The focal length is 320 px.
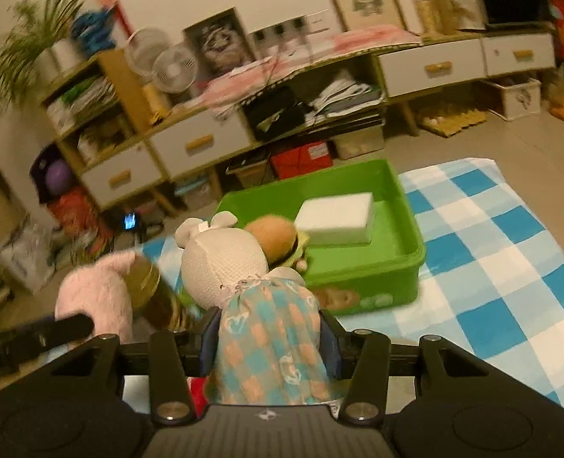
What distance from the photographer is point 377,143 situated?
4.035 feet

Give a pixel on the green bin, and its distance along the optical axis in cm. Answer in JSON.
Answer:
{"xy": [407, 218], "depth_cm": 31.5}

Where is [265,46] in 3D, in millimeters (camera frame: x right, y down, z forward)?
(-61, -781, 1217)

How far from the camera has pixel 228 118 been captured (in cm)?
113.6

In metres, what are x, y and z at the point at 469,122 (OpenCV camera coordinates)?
(0.808, -0.461, 1.156)

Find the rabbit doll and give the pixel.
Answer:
(239, 282)

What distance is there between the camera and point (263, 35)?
1186 mm

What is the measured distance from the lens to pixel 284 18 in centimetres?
116.0

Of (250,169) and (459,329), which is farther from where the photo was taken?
(250,169)

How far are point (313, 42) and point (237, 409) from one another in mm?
1329

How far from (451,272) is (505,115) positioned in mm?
1264

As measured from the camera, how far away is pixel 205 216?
51.86 inches

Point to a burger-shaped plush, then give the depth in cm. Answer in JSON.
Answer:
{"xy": [271, 235], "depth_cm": 34.7}

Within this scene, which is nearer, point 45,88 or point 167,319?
point 167,319

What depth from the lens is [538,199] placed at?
2.397 feet

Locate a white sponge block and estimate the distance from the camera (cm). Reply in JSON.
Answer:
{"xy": [336, 216], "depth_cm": 39.9}

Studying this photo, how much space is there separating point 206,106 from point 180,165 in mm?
265

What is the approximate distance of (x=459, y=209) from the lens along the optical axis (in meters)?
0.379

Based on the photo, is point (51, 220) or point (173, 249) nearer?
point (173, 249)

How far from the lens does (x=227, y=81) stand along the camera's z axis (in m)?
1.132

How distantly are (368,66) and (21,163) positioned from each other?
6.148 ft
